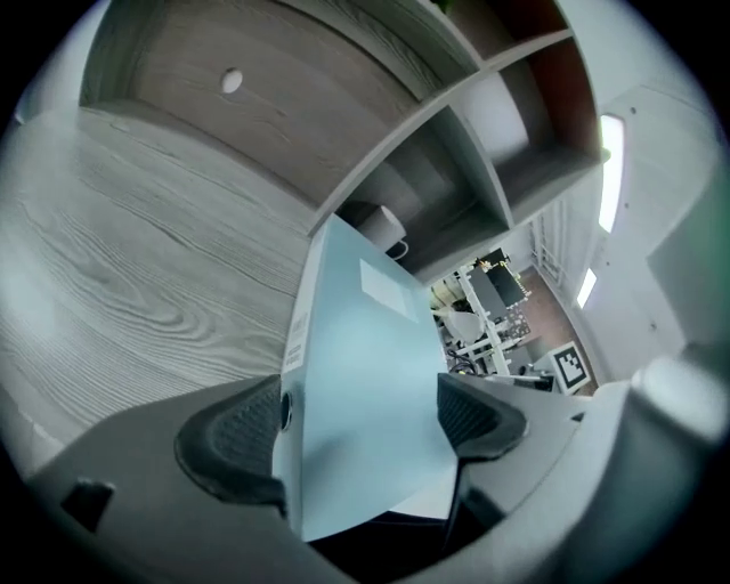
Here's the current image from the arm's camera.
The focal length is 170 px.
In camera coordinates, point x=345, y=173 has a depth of 29.0 cm.
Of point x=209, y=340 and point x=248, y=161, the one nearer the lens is point x=209, y=340.
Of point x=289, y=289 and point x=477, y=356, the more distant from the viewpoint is point x=477, y=356.
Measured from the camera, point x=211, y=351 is 11.8 cm away.
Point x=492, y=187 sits 21.0 cm from the camera.
